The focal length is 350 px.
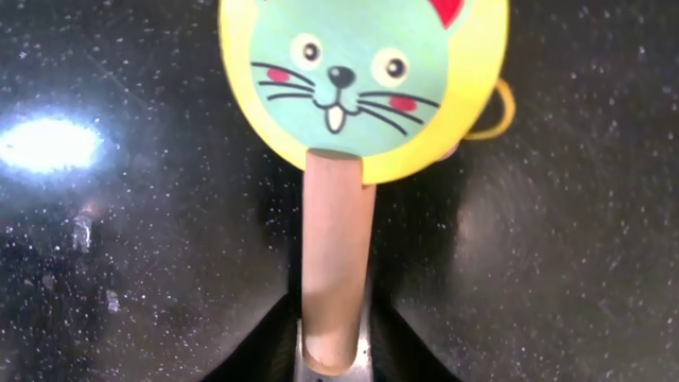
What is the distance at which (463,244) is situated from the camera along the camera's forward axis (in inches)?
3.38

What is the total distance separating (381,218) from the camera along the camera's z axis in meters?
0.084

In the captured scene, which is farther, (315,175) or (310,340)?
(310,340)

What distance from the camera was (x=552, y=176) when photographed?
0.256ft

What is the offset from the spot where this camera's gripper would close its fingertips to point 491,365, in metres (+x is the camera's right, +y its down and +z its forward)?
(0.044, 0.019, 0.000)

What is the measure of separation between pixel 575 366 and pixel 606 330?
14 millimetres

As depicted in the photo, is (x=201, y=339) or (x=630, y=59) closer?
(x=630, y=59)

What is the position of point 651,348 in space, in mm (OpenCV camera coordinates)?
(86, 42, 95)

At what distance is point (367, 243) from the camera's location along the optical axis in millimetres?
71

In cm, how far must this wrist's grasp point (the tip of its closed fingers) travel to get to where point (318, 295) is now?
2.8

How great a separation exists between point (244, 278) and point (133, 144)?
43 millimetres

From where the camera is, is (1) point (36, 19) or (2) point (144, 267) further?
(2) point (144, 267)

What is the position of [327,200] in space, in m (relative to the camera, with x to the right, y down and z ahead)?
(-0.002, 0.001, 0.063)

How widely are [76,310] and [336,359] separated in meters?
0.077

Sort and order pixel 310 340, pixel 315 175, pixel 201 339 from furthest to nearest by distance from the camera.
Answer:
pixel 201 339 → pixel 310 340 → pixel 315 175

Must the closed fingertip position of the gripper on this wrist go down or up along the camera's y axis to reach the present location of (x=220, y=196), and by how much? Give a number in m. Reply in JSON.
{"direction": "up", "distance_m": 0.030}

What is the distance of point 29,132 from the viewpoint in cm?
8.0

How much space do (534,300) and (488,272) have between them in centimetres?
1.6

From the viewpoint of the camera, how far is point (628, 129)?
2.88 inches

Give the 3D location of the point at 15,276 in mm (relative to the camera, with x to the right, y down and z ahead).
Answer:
(-90, 23, 96)

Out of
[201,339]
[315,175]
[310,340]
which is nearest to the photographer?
[315,175]

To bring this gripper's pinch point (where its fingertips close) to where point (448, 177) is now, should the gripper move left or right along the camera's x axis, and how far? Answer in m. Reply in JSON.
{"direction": "right", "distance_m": 0.025}

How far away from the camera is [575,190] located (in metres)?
0.079

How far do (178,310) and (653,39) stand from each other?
127mm

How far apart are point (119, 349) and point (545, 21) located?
0.138m

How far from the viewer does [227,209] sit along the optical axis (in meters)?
0.085

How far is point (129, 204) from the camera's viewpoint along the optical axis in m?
0.086
